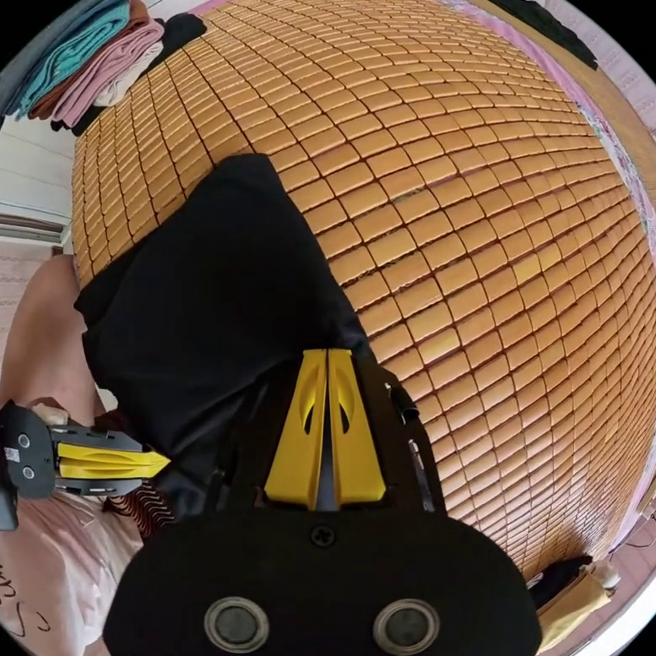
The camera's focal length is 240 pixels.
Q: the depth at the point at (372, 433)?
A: About 72 mm
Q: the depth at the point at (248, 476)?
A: About 57 mm
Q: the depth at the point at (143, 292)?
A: About 172 mm
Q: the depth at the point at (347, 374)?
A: About 97 mm
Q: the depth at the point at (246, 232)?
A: About 163 mm
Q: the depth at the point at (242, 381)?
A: About 168 mm
